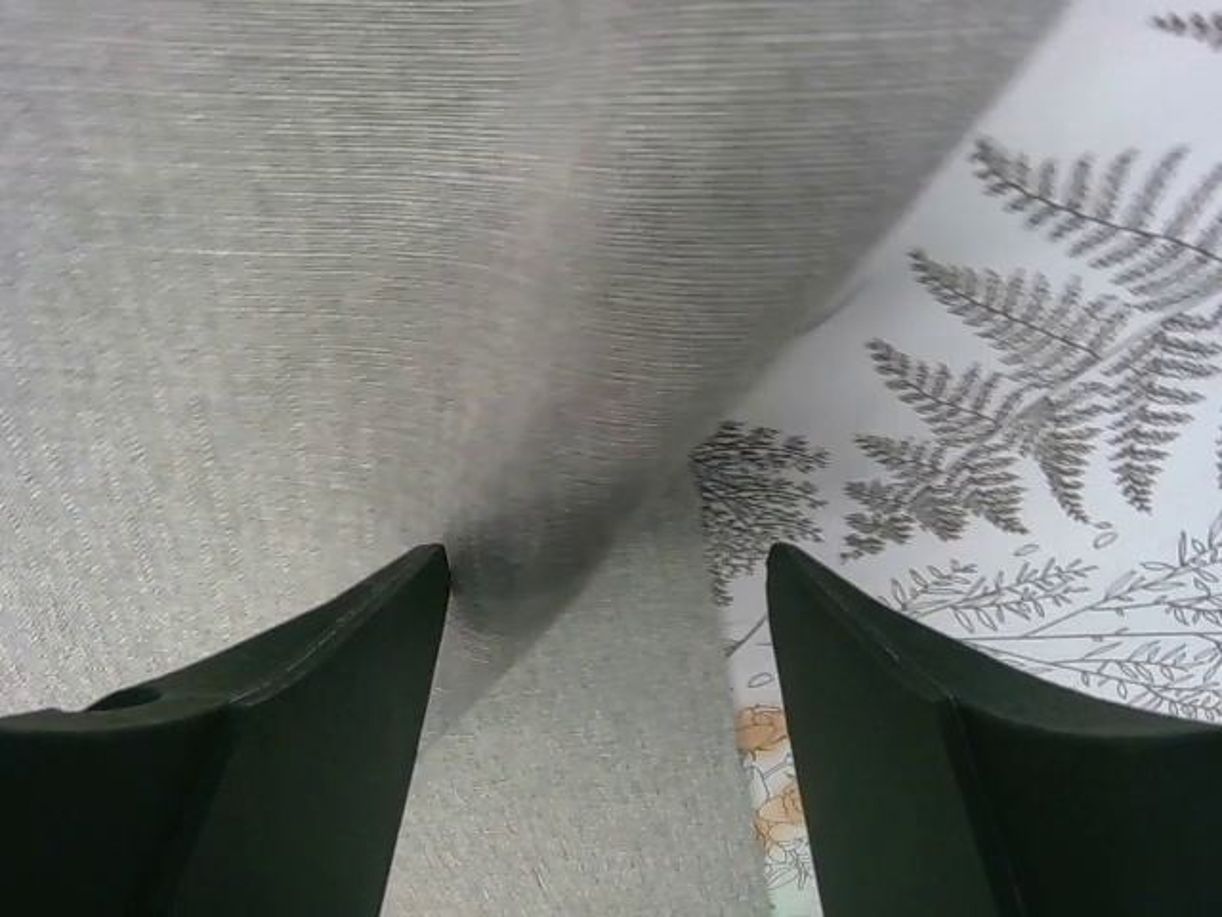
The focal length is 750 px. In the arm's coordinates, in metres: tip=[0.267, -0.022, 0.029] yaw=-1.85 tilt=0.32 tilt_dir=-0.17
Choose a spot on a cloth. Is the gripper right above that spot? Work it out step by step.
Cloth: at (1012, 482)
Spot straight below the gripper: (609, 507)
Offset right in the image ≈ 0.087 m
Offset up in the image ≈ 0.008 m
Image right, in the arm's axes = (cos(yaw), sin(yaw)) = (cos(-1.85), sin(-1.85)) = (-0.276, -0.961)
Image up, in the arm's axes = (-sin(yaw), cos(yaw)) = (0.961, -0.276)
Move = offset right × image right + offset up × image up = 0.087 × (-0.276, -0.961) + 0.008 × (0.961, -0.276) = (-0.016, -0.086) m
Target = tip + move = (0.267, -0.022) + (-0.016, -0.086) = (0.251, -0.108) m
Length of the move = √((-0.016)² + (-0.086)²) = 0.087 m
Lined up (within 0.02 m)? 0.087 ≥ 0.02, so no
